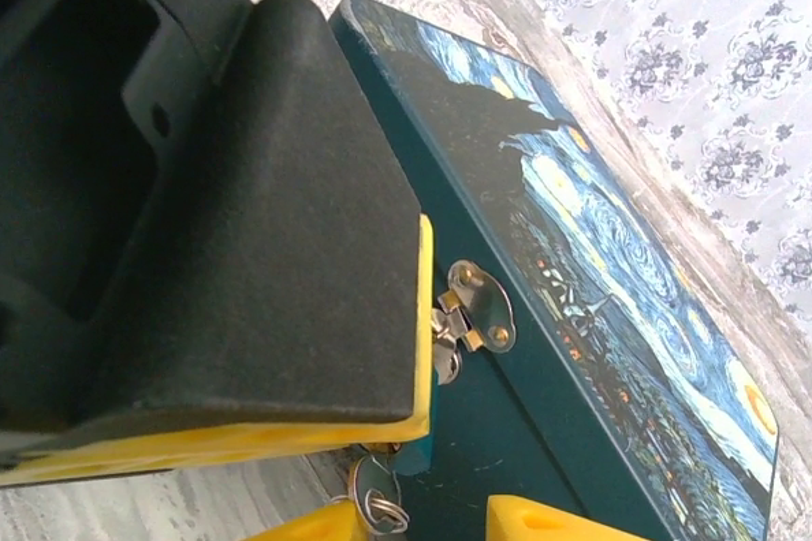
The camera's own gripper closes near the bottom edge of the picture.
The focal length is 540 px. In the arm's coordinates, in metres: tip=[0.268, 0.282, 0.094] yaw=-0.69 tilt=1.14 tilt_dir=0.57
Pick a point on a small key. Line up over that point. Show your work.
Small key: at (373, 481)
Spot straight below the gripper: (407, 532)
Error right in the image ≈ -0.009 m
Error up in the image ≈ 0.007 m
Image right, in the arm's axes = (cos(yaw), sin(yaw)) = (cos(-0.69), sin(-0.69)) = (0.771, -0.637)
Image up, in the arm's axes = (-sin(yaw), cos(yaw)) = (0.637, 0.771)
Move = error right × image right + error up × image up = -0.009 × (0.771, -0.637) + 0.007 × (0.637, 0.771) = (-0.002, 0.011) m
Goal = tip + move = (0.268, 0.282) + (-0.002, 0.011) = (0.266, 0.293) m
Length of the move = √((-0.002)² + 0.011²) = 0.011 m
Already lined up (within 0.02 m)? 0.011 < 0.02, so yes
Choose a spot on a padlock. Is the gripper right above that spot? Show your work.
Padlock: at (413, 454)
Spot straight below the gripper: (407, 532)
Error right in the image ≈ -0.002 m
Error up in the image ≈ 0.013 m
Image right, in the arm's axes = (cos(yaw), sin(yaw)) = (cos(-0.69), sin(-0.69)) = (0.771, -0.637)
Image up, in the arm's axes = (-sin(yaw), cos(yaw)) = (0.637, 0.771)
Move = error right × image right + error up × image up = -0.002 × (0.771, -0.637) + 0.013 × (0.637, 0.771) = (0.007, 0.011) m
Goal = tip + move = (0.268, 0.282) + (0.007, 0.011) = (0.275, 0.293) m
Length of the move = √(0.007² + 0.011²) = 0.013 m
Lined up (within 0.02 m)? 0.013 < 0.02, so yes
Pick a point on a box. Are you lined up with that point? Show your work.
Box: at (603, 320)
Spot straight below the gripper: (407, 532)
Error right in the image ≈ 0.049 m
Error up in the image ≈ 0.055 m
Image right, in the arm's axes = (cos(yaw), sin(yaw)) = (cos(-0.69), sin(-0.69)) = (0.771, -0.637)
Image up, in the arm's axes = (-sin(yaw), cos(yaw)) = (0.637, 0.771)
Move = error right × image right + error up × image up = 0.049 × (0.771, -0.637) + 0.055 × (0.637, 0.771) = (0.073, 0.011) m
Goal = tip + move = (0.268, 0.282) + (0.073, 0.011) = (0.341, 0.293) m
Length of the move = √(0.073² + 0.011²) = 0.074 m
Lined up (within 0.02 m)? 0.074 ≥ 0.02, so no
